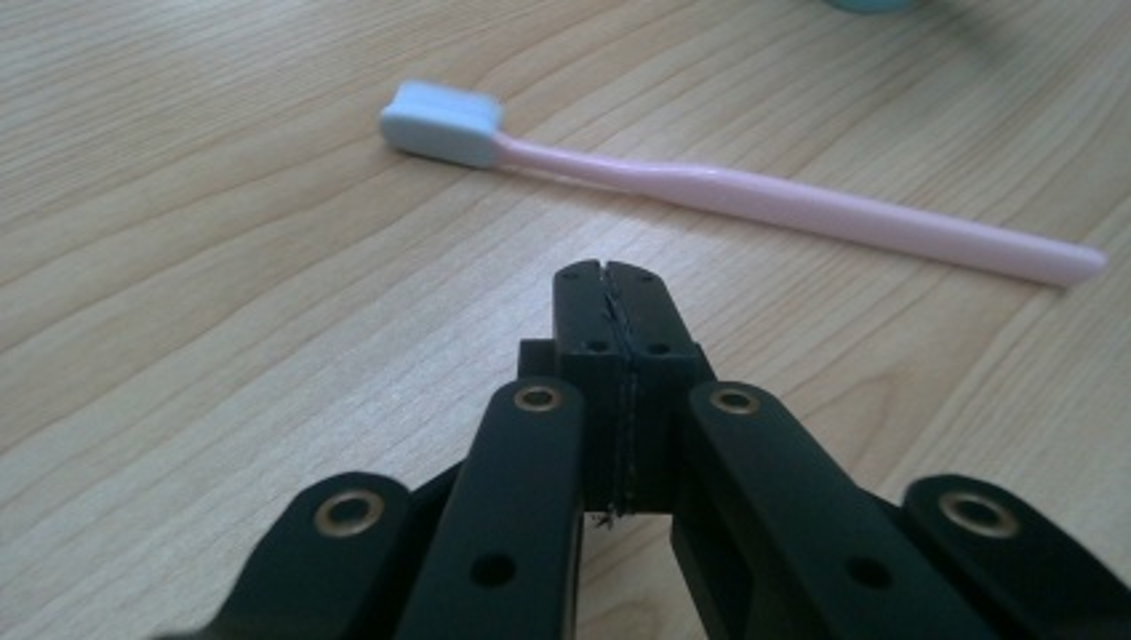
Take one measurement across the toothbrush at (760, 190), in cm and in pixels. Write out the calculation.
Actual span ≈ 19.4 cm
Edge pixels: (386, 111), (1106, 263)
Span in the image = sqrt((1106 - 386)^2 + (263 - 111)^2) = 736 px
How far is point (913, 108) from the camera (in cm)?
17.9
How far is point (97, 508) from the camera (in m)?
0.105
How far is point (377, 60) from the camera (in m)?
0.154
